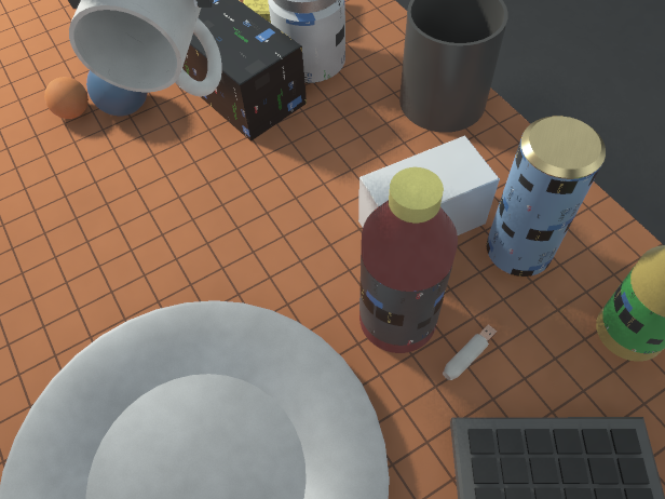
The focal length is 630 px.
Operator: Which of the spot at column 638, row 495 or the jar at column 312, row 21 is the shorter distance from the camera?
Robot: That's the spot at column 638, row 495.
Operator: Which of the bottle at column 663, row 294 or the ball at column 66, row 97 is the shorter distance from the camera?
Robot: That's the bottle.
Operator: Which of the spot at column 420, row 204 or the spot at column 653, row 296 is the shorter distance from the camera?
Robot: That's the spot at column 420, row 204.
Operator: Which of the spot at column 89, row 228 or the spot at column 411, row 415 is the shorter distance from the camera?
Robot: That's the spot at column 411, row 415.
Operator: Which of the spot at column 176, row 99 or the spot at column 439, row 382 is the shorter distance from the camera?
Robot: That's the spot at column 439, row 382.
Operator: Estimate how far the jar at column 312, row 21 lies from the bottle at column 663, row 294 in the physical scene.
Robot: Roughly 364 millimeters.
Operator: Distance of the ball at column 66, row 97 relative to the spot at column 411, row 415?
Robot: It comes to 427 millimeters.
